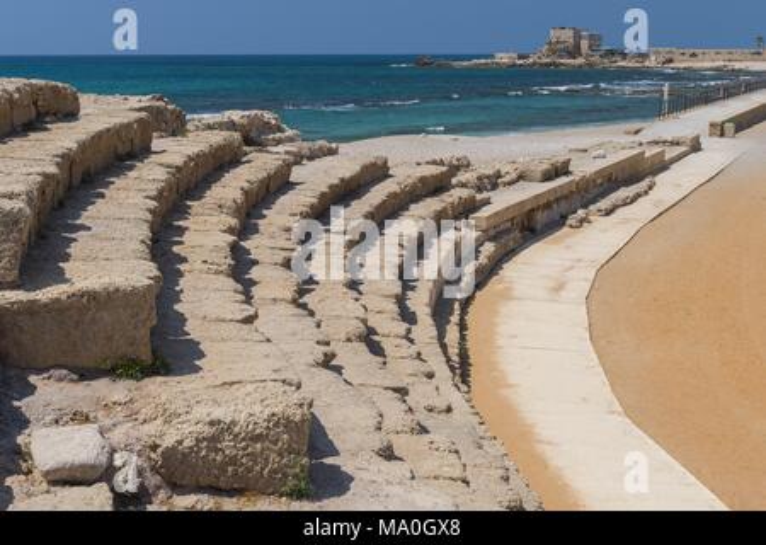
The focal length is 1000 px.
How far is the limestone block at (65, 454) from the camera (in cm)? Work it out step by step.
Edge pixels: (30, 454), (110, 454)
Real span: about 36.3 cm
Span in pixels = 110 - 30 = 80 px
Depth = focal length * real span / span in pixels = 1000 * 36.3 / 80 = 453.8 cm
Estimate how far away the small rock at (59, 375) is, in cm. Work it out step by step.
Edge pixels: (42, 375), (80, 377)
Real span: about 21.3 cm
Span in pixels = sqrt((80 - 42)^2 + (377 - 375)^2) = 38 px
Depth = focal length * real span / span in pixels = 1000 * 21.3 / 38 = 560.5 cm
